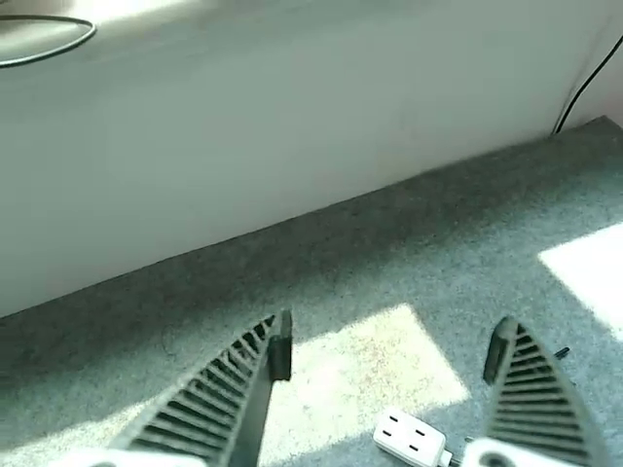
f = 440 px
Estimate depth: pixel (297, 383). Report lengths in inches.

I'd say 14.9 inches.

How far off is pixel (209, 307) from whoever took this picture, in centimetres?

43.1 centimetres or so.

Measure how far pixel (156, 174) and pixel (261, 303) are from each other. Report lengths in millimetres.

Just about 153 millimetres.

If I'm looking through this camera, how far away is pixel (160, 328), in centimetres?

I'd say 42.5 centimetres.

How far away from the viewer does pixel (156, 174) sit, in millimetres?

The depth is 387 millimetres.

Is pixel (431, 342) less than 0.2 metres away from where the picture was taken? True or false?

false

